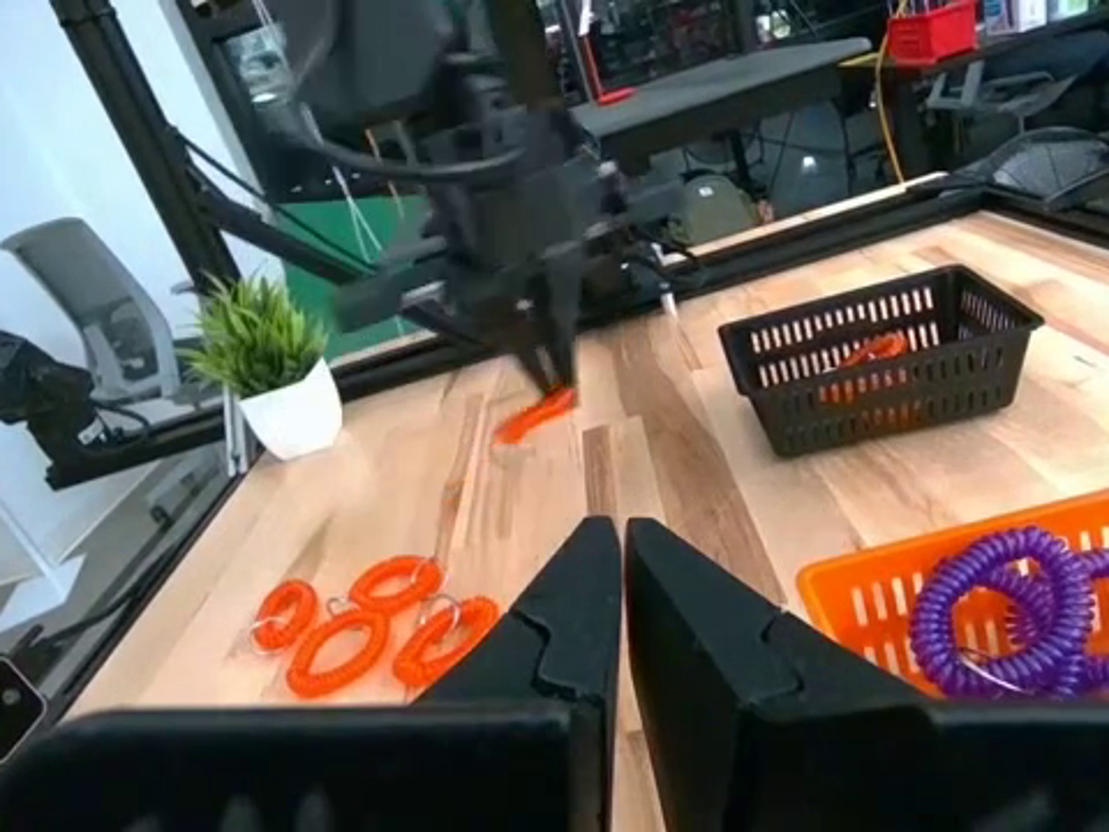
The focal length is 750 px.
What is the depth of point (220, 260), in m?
0.727
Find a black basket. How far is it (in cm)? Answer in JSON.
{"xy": [825, 405], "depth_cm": 41.1}
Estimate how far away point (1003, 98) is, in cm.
325.0
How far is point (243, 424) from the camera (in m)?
0.698
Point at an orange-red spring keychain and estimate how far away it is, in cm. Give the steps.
Location: (430, 636)
Opposite edges: (402, 681), (483, 600)
Size in pixels = sqrt((483 - 402)^2 + (681 - 600)^2) = 115 px
True size: about 5.7 cm
Distance = focal length * true size / size in pixels = 750 * 5.7 / 115 = 37.2 cm
